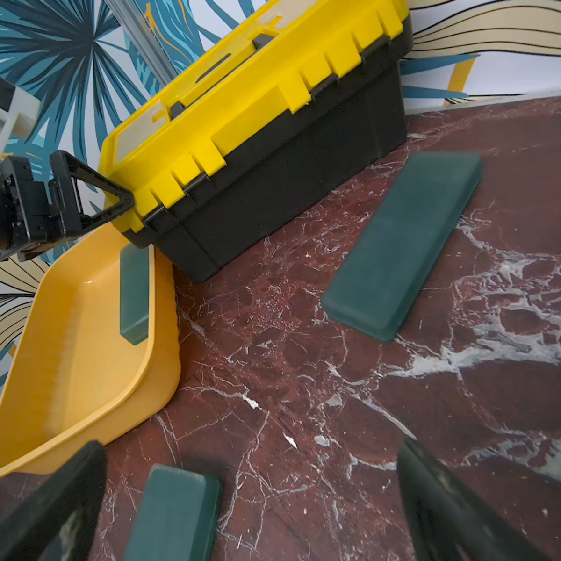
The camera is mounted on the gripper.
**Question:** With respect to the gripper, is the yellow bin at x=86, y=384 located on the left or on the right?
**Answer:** Left

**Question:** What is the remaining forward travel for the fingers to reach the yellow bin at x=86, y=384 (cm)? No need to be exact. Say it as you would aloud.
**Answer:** Twenty-seven centimetres

